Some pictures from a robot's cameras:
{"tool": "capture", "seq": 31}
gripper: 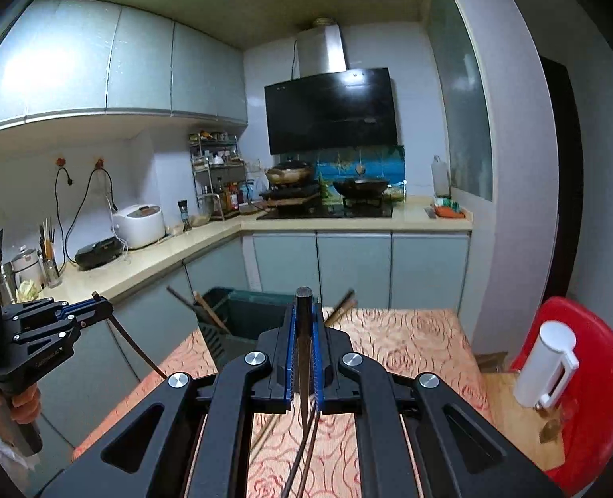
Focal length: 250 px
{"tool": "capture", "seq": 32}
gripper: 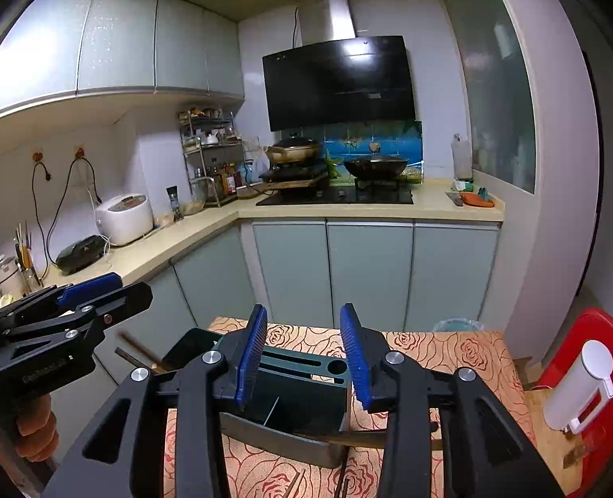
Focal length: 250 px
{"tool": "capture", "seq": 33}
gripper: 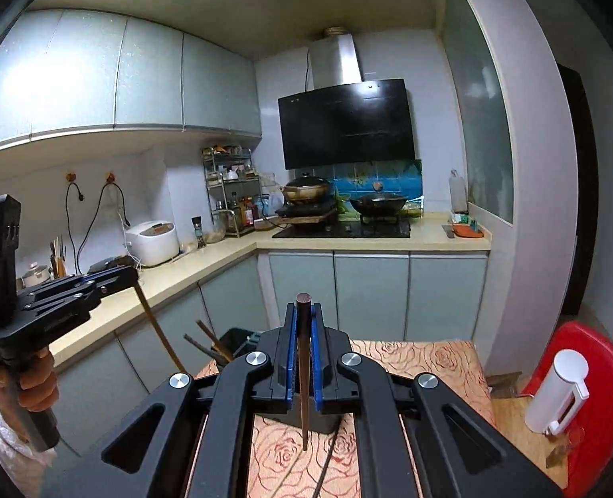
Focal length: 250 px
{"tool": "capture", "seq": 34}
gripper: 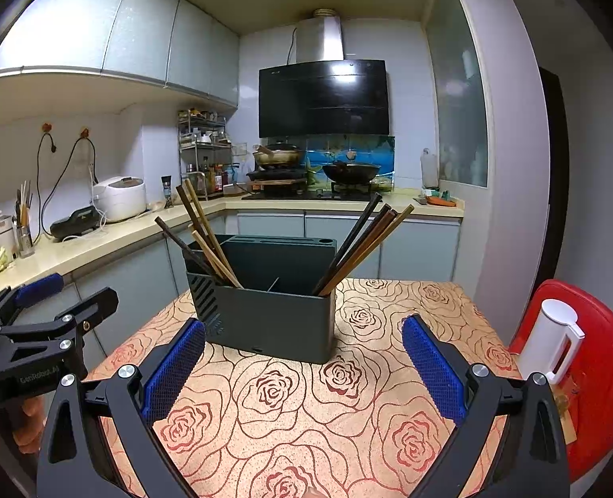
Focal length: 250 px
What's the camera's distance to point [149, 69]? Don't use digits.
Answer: Seventy-five centimetres.
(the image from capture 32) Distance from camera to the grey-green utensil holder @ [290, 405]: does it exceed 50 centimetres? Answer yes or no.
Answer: No.
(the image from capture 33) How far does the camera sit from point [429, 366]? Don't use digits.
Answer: Forty-five centimetres.
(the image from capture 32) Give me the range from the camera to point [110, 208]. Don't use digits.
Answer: Eighty centimetres.
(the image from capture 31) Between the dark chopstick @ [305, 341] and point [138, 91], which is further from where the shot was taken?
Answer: Point [138, 91].
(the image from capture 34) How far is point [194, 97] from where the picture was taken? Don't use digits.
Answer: One hundred fifteen centimetres.
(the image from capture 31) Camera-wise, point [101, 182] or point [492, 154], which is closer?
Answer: Point [492, 154].
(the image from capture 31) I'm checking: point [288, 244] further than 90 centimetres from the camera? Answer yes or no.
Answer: Yes.
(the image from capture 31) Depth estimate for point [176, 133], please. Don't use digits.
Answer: One hundred twenty-five centimetres.
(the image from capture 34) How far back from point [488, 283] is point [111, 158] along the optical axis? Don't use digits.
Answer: Twenty-eight centimetres.
